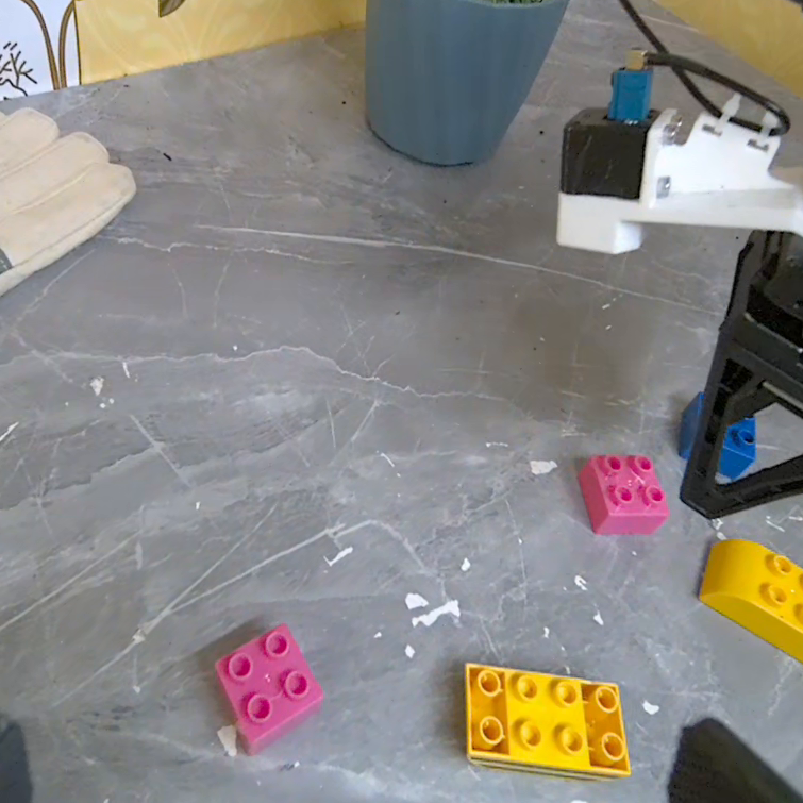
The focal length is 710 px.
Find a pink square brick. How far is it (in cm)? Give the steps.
Location: (264, 672)
Opposite edges: (232, 708), (307, 666)
Size in pixels = √((307 - 232)² + (708 - 666)²) = 86 px
Actual size ≈ 3.1 cm
Depth = focal length × actual size / size in pixels = 710 × 3.1 / 86 = 25.6 cm
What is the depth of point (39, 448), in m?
0.34
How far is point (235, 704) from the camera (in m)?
0.27
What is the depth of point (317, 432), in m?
0.36
